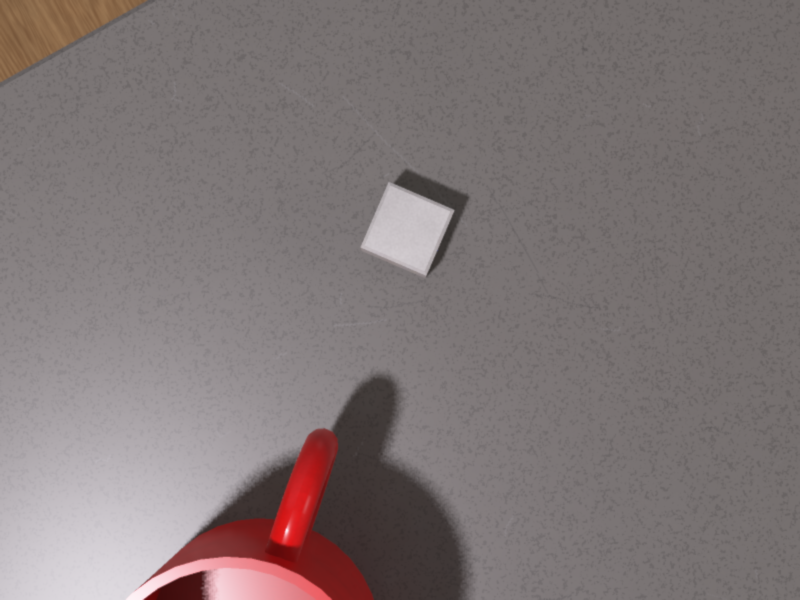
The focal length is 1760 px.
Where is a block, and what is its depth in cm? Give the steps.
Position in the image: (407, 230)
Opposite edges: (392, 263), (421, 196)
Span in pixels = √((421 - 392)² + (263 - 196)²) = 73 px
Real span ≈ 2.4 cm
Depth = focal length × real span / span in pixels = 1760 × 2.4 / 73 = 57.9 cm
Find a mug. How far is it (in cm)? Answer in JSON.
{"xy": [275, 557], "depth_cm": 49.7}
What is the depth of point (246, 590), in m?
0.589
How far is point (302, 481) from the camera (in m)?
0.501
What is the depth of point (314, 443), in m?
0.515
